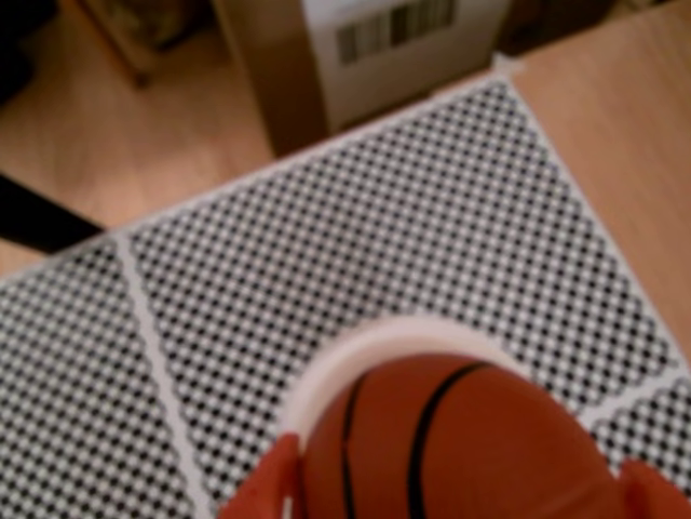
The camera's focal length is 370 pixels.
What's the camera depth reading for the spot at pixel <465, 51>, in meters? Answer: 0.411
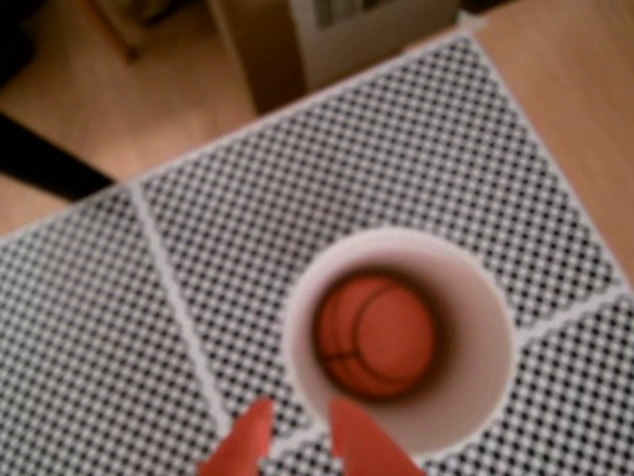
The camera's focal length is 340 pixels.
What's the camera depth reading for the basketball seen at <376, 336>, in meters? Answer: 0.168
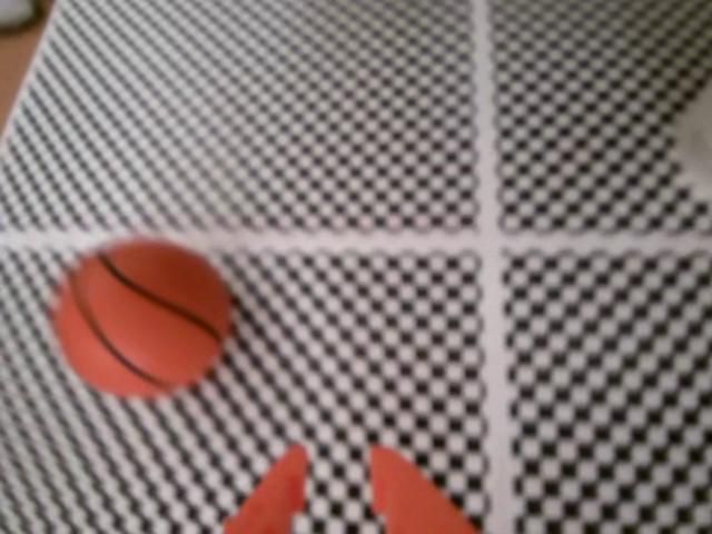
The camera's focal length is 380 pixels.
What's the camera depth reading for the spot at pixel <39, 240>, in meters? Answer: 0.201
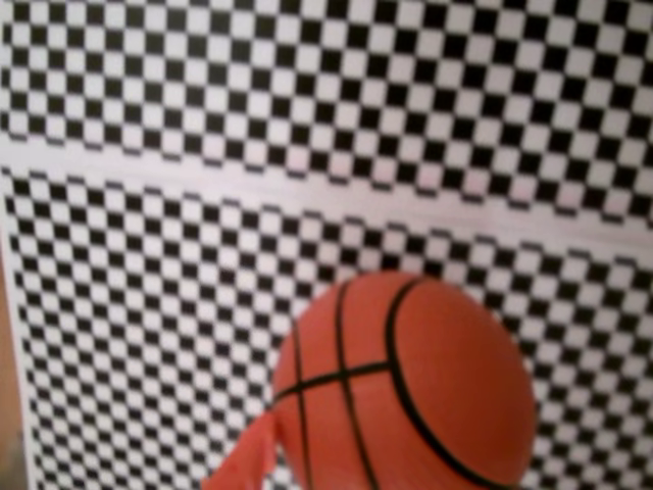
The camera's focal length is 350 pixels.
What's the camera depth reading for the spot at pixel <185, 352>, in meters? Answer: 0.142
